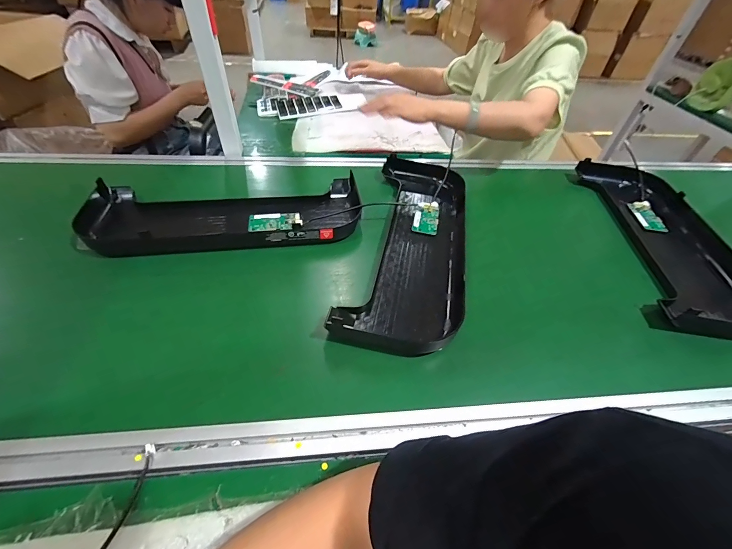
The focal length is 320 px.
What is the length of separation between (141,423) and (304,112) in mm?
910

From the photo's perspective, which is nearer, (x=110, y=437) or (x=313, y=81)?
(x=110, y=437)

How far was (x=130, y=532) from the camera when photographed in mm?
296

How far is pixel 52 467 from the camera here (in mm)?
333

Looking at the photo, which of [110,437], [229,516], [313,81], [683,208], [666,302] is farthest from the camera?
[313,81]

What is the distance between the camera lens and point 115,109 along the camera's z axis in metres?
0.963

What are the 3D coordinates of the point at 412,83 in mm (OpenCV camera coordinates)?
(166, -680, 1144)

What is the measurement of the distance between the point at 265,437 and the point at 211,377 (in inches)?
7.08

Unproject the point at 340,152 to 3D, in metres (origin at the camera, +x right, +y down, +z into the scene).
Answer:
(-0.066, -0.318, 0.838)

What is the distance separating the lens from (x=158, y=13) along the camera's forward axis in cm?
96.4

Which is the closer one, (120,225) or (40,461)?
(40,461)

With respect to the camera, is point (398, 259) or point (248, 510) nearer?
point (248, 510)

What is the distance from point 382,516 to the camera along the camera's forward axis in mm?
232

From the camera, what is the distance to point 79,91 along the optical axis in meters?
0.905

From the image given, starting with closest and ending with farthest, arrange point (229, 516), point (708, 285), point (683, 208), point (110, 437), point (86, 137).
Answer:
point (229, 516) → point (110, 437) → point (708, 285) → point (683, 208) → point (86, 137)

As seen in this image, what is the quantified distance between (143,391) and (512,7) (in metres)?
1.056

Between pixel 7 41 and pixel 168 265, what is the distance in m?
1.678

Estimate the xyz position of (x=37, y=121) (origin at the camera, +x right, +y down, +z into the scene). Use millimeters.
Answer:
(-1612, -751, 1581)

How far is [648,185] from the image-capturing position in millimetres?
785

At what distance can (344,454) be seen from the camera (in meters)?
0.363

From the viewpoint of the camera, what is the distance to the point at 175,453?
0.354 meters

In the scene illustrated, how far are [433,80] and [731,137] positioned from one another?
1224 millimetres

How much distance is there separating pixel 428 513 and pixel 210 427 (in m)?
0.288
